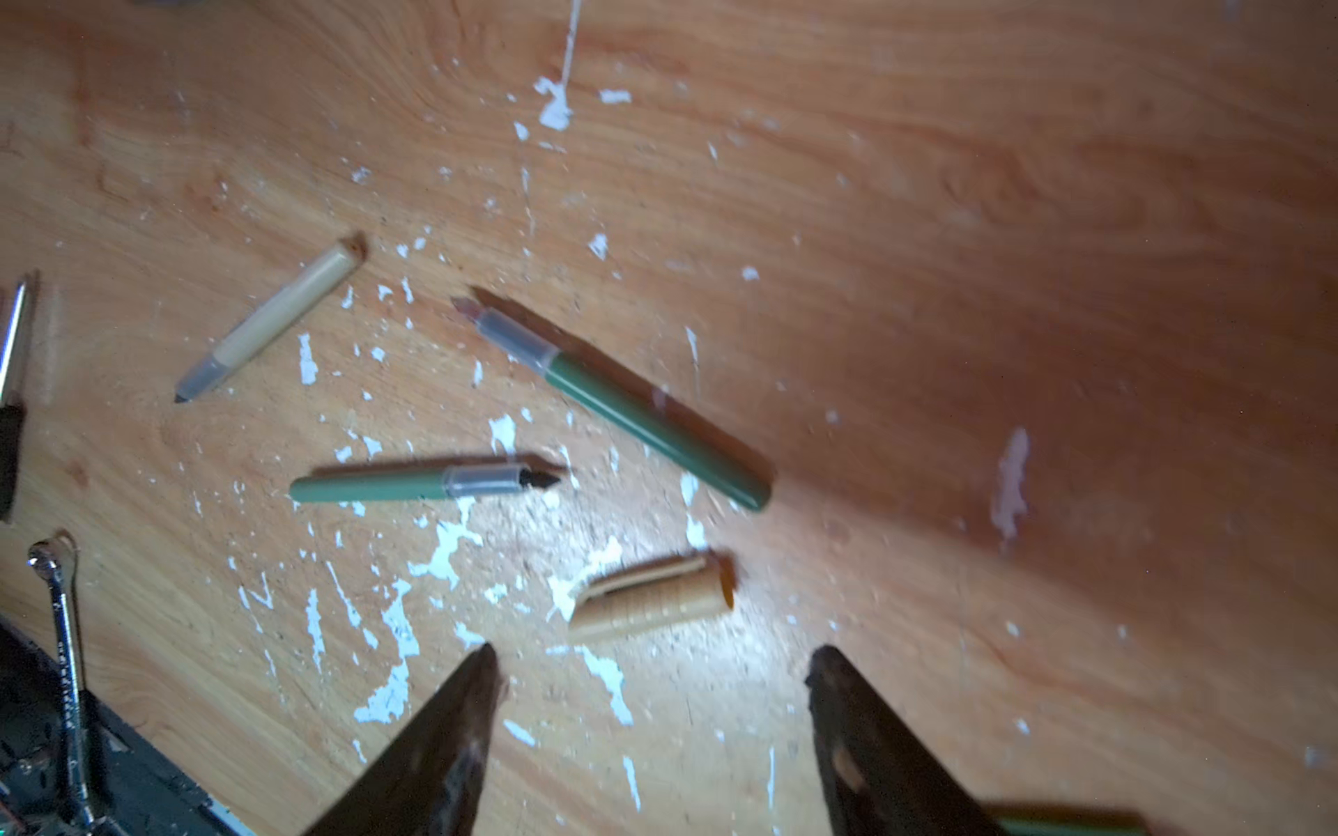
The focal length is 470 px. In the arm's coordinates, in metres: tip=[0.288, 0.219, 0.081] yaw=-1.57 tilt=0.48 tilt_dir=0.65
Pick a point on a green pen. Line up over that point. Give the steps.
Green pen: at (504, 332)
Spot straight below the gripper: (707, 551)
Error right in the image ≈ -0.069 m
Error up in the image ≈ 0.068 m
Image right, in the arm's axes = (cos(yaw), sin(yaw)) = (cos(-1.57), sin(-1.57)) = (0.001, -1.000)
Image up, in the arm's axes = (-sin(yaw), cos(yaw)) = (1.000, 0.001)
Move = error right · image right + error up · image up = -0.069 · (0.001, -1.000) + 0.068 · (1.000, 0.001) = (0.068, 0.069) m
Target = tip + move = (0.288, 0.219) + (0.068, 0.069) = (0.356, 0.288) m
Distance to move = √(0.068² + 0.069²) = 0.097 m
Lined up already (within 0.02 m)? 0.097 ≥ 0.02, so no
